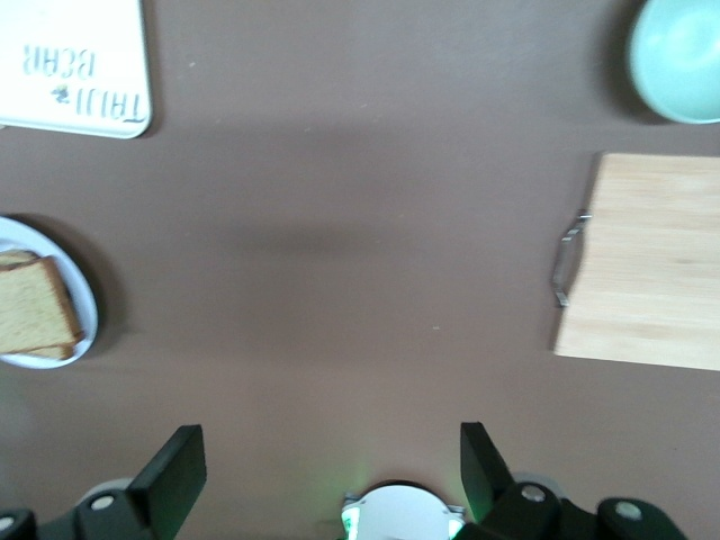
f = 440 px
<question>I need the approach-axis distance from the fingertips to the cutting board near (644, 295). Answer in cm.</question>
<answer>about 31.2 cm</answer>
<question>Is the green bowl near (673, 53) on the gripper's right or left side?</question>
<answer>right</answer>
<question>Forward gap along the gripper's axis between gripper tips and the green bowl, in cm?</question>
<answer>about 24.5 cm</answer>
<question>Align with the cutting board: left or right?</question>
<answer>right</answer>
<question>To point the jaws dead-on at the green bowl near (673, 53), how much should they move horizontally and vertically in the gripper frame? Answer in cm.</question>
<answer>28.9 cm right / 22.7 cm up</answer>
